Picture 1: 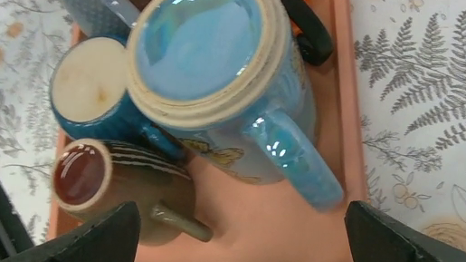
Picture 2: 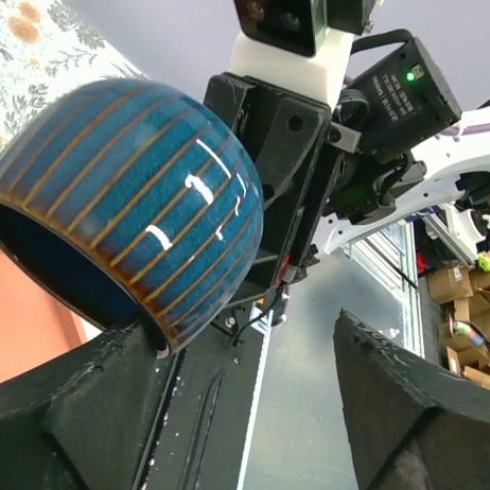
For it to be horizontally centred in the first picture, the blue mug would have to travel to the right.
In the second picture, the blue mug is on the left.
